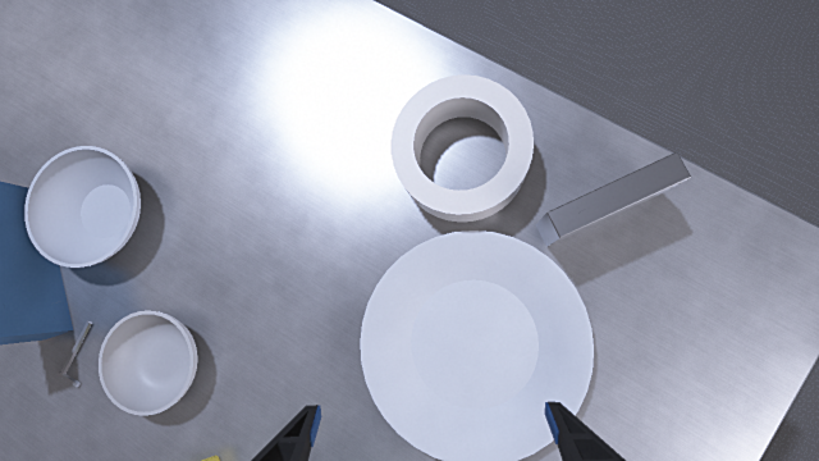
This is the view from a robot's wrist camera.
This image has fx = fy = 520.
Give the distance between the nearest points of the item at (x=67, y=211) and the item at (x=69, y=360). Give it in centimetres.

6

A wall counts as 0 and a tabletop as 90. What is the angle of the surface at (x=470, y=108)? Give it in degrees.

0

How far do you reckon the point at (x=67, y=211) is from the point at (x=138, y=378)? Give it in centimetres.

17

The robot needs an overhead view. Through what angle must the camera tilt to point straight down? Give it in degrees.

10

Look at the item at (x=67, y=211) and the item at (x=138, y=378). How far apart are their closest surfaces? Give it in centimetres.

5

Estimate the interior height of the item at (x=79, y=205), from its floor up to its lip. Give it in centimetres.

3

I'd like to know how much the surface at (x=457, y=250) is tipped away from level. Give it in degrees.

24

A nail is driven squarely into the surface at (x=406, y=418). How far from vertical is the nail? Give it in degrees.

24

